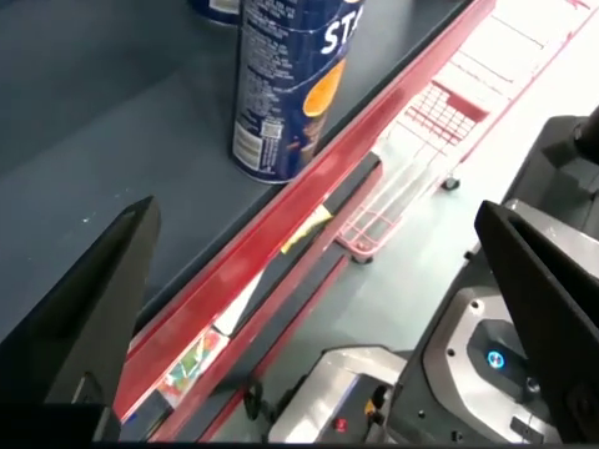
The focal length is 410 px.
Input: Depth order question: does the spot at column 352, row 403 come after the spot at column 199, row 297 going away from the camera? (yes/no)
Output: Yes
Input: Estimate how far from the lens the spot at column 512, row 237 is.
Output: About 0.111 meters
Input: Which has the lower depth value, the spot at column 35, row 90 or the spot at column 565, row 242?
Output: The spot at column 35, row 90
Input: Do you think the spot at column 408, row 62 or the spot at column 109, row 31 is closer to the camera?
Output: The spot at column 109, row 31
